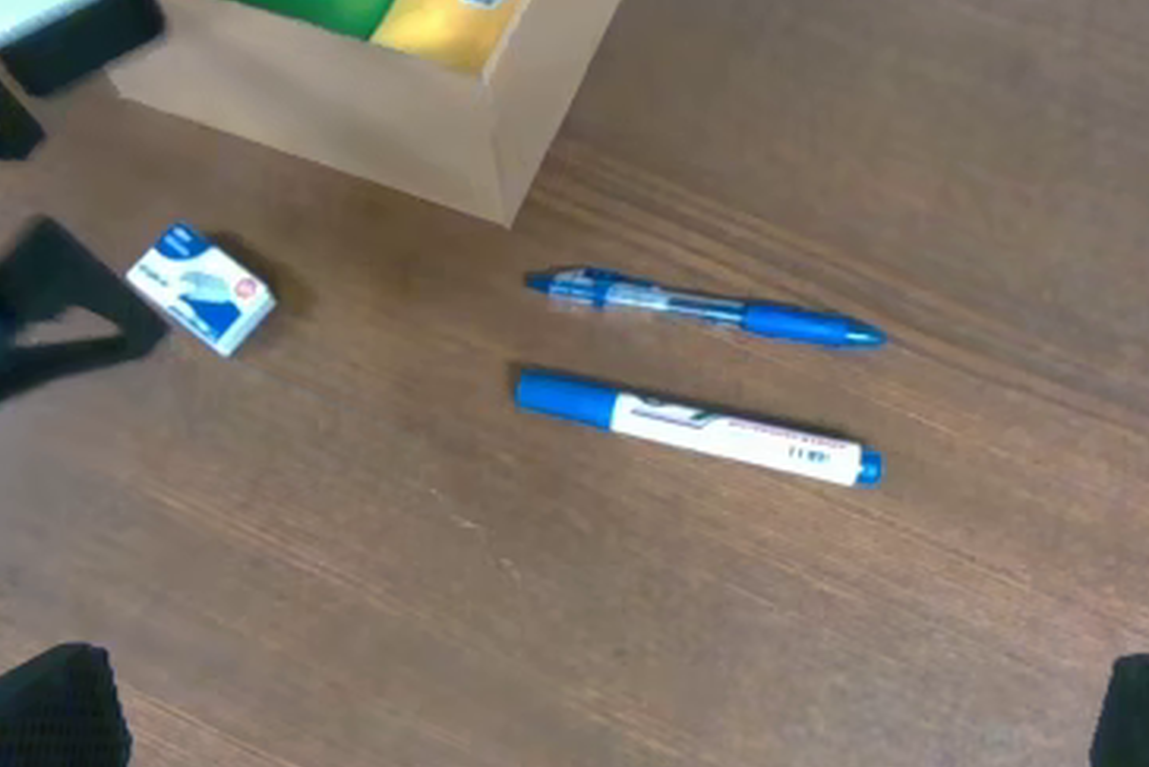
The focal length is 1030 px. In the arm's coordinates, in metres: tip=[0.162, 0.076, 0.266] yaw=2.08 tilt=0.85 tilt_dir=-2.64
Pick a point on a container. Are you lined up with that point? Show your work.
Container: at (421, 89)
Where the gripper would land if it went straight down: (603, 760)
Error right in the picture: about -0.069 m
Error up in the picture: about 0.216 m
Picture right, in the arm's axes = (cos(yaw), sin(yaw)) = (cos(2.08), sin(2.08)) = (-0.487, 0.873)
Picture up, in the arm's axes = (-sin(yaw), cos(yaw)) = (-0.873, -0.487)
Move = error right * picture right + error up * picture up = -0.069 * (-0.487, 0.873) + 0.216 * (-0.873, -0.487) = (-0.155, -0.165) m
New position = tip + move = (0.162, 0.076) + (-0.155, -0.165) = (0.007, -0.089) m
Distance to move = sqrt((-0.155)^2 + (-0.165)^2) = 0.226 m
Lined up (within 0.02 m)? 0.226 >= 0.02, so no
